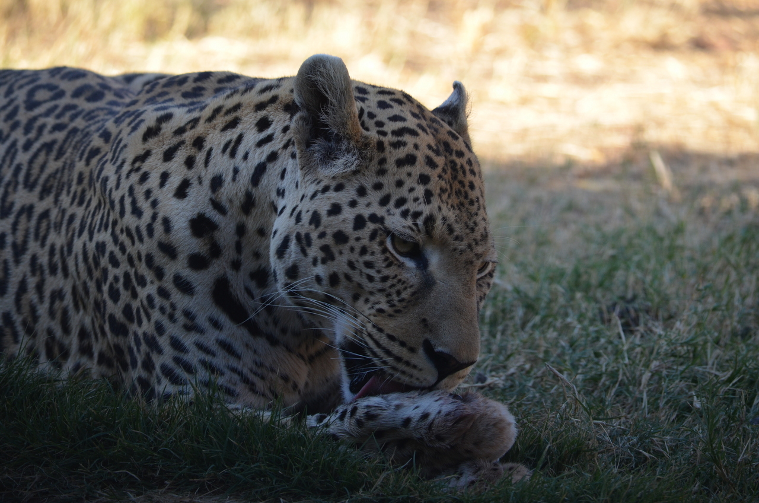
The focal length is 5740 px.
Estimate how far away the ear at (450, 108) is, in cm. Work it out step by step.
Edges: (431, 111), (470, 143)
True size ≈ 4.9 cm
Apparent size = √((470 − 431)² + (143 − 111)²) = 50 px
Depth = focal length × true size ÷ apparent size = 5740 × 4.9 ÷ 50 = 562.5 cm
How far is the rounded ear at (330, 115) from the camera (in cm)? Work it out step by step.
Edges: (312, 55), (338, 176)
True size ≈ 11.7 cm
Apparent size = √((338 − 312)² + (176 − 55)²) = 124 px
Depth = focal length × true size ÷ apparent size = 5740 × 11.7 ÷ 124 = 541.6 cm
